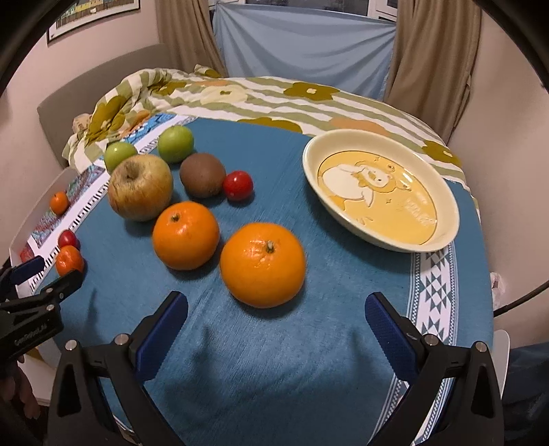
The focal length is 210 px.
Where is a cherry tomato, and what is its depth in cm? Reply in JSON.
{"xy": [237, 185], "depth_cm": 19.8}
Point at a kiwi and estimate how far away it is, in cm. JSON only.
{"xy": [202, 174], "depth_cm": 19.5}
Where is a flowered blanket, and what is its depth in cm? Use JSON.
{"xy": [302, 107], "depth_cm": 78.0}
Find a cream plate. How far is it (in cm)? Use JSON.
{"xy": [378, 188], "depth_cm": 22.9}
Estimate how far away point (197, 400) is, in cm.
10.8
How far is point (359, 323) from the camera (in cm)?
14.7
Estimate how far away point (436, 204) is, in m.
0.210
